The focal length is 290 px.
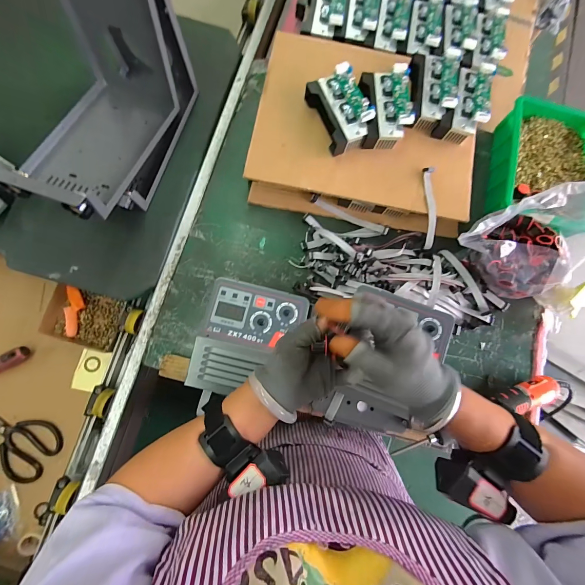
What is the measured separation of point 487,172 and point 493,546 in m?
0.622

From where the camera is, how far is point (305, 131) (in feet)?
1.721

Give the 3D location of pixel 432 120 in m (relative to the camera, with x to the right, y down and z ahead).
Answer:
(0.242, -0.298, 0.508)

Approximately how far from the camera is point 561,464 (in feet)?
0.850

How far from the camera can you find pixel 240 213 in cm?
55.2

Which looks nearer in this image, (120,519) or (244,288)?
(120,519)

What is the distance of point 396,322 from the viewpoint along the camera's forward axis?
0.809 feet

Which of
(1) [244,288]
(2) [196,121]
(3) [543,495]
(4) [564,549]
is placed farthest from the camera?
(2) [196,121]

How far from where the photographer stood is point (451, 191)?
53.5cm

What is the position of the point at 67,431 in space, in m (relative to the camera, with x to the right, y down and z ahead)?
(-0.419, 0.259, 0.546)

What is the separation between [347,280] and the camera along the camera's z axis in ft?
1.655

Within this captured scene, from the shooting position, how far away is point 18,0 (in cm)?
67.5

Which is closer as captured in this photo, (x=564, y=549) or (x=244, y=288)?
(x=564, y=549)

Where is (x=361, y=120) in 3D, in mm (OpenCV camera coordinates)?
(114, -283, 484)

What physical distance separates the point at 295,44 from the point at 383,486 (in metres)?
0.736

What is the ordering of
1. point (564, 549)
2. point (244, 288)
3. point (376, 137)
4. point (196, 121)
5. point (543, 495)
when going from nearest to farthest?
1. point (564, 549)
2. point (543, 495)
3. point (244, 288)
4. point (376, 137)
5. point (196, 121)

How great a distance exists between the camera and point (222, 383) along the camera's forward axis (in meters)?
0.427

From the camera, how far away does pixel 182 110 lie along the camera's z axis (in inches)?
22.31

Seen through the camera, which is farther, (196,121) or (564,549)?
(196,121)

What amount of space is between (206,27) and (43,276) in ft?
1.815

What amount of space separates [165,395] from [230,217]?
0.379m

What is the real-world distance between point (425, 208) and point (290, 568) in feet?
1.667

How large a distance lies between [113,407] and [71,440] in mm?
149
